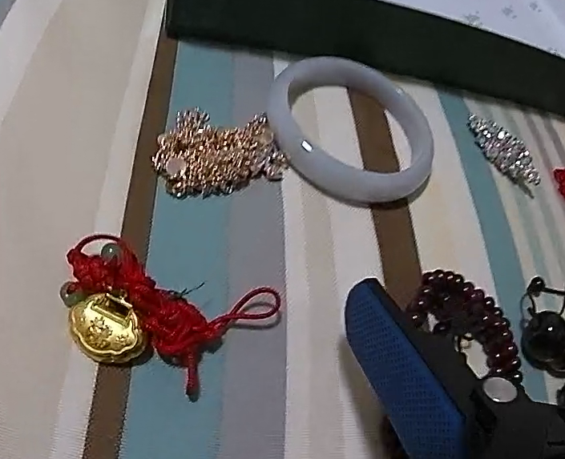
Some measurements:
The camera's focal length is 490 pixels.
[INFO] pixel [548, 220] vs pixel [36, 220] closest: pixel [36, 220]
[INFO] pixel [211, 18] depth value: 18.8 cm
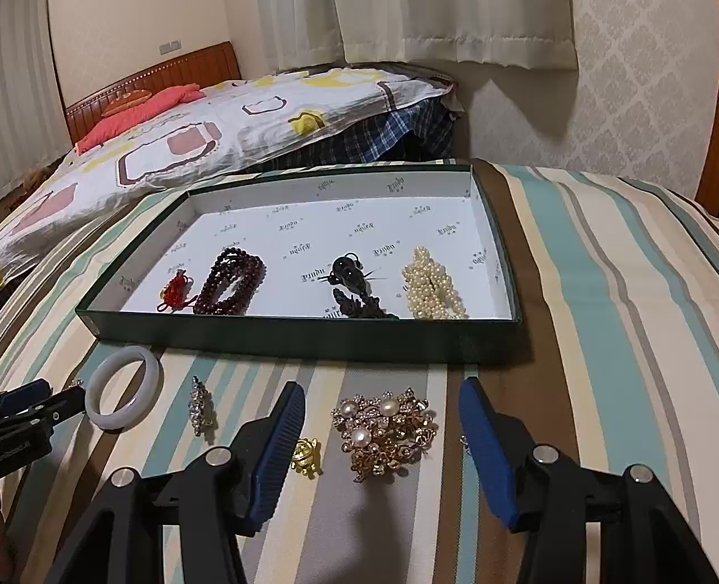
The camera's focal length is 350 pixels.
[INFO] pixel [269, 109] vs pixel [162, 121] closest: pixel [269, 109]
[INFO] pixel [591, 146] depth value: 62.6 cm
